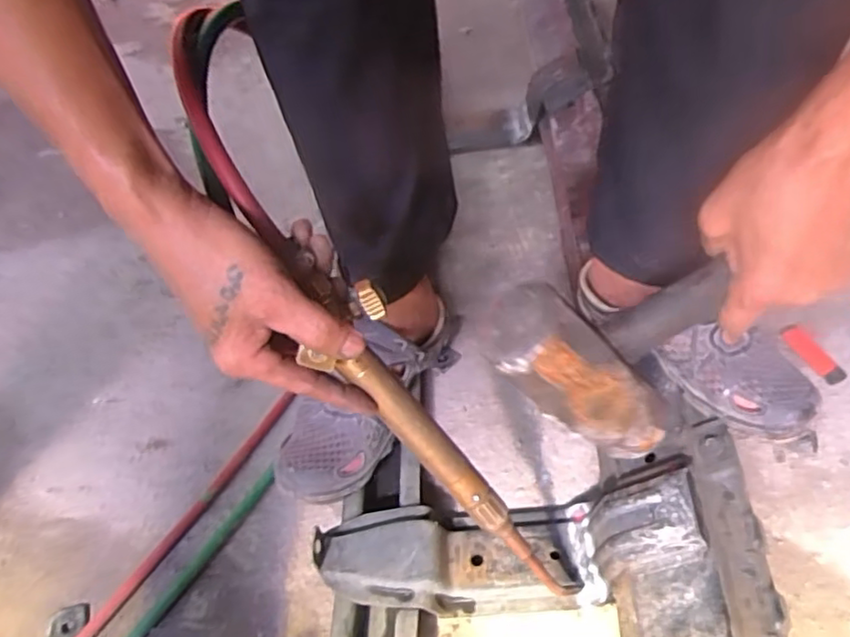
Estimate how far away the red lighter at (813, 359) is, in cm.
69.4
